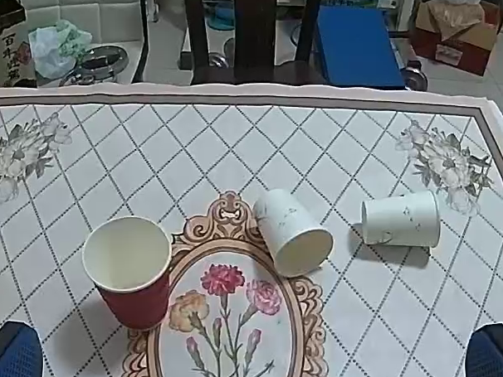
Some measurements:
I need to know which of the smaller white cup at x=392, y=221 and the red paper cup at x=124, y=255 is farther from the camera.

For the smaller white cup at x=392, y=221 versus the red paper cup at x=124, y=255, the deeper object is the smaller white cup.

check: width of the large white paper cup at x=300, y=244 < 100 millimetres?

Yes.

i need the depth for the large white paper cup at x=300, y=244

Relative to the camera, the large white paper cup at x=300, y=244 sits at a depth of 572 millimetres.

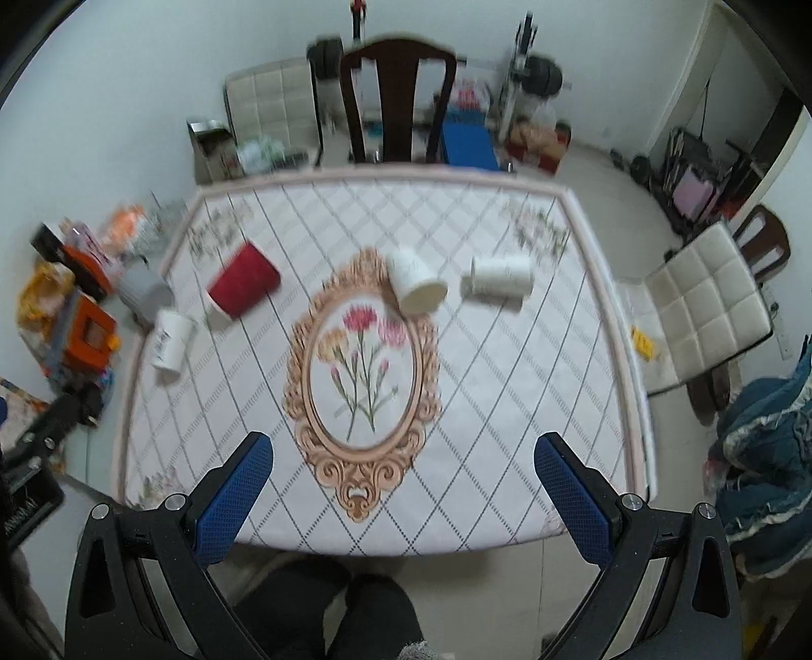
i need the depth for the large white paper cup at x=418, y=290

Relative to the camera, the large white paper cup at x=418, y=290 sits at a depth of 421 millimetres.

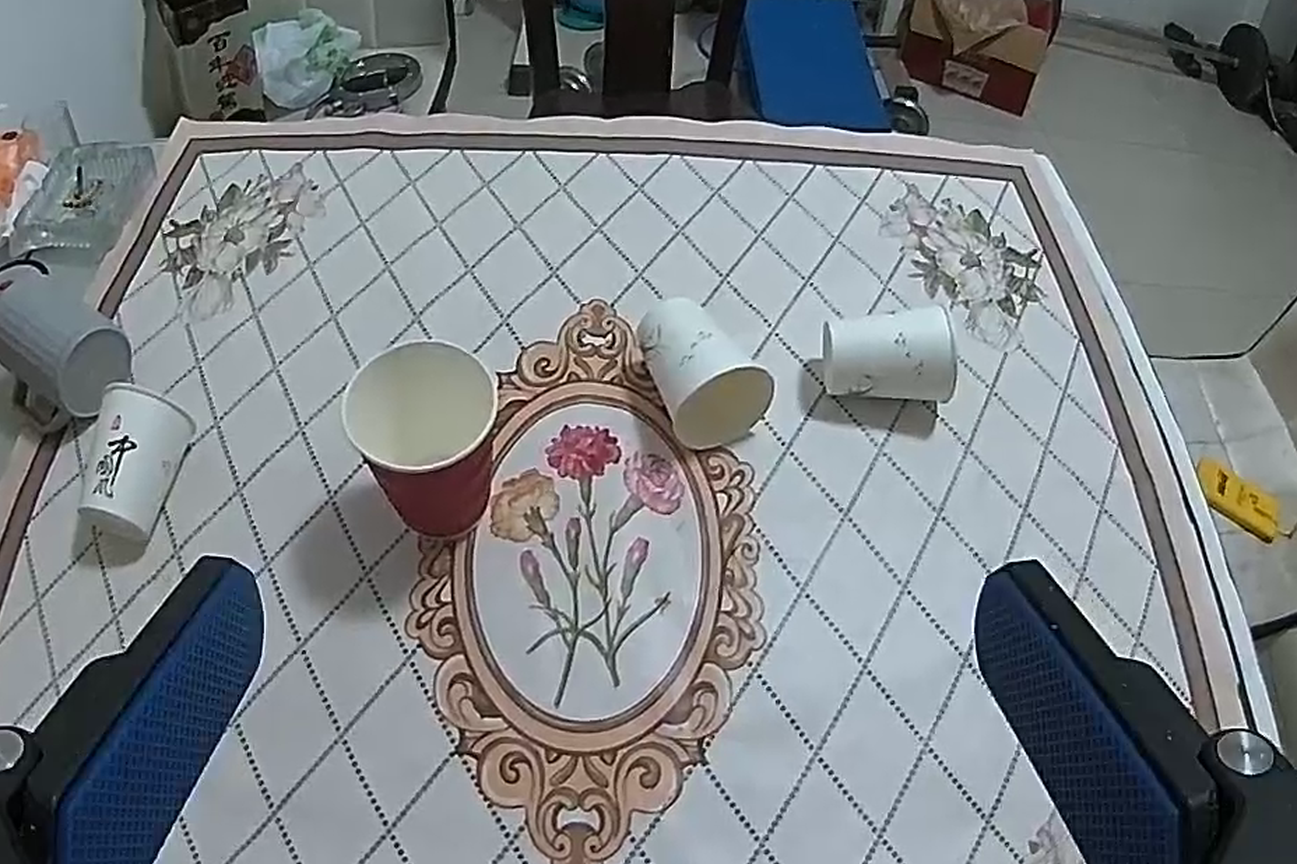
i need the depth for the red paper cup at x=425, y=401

Relative to the camera, the red paper cup at x=425, y=401 sits at a depth of 500 millimetres.

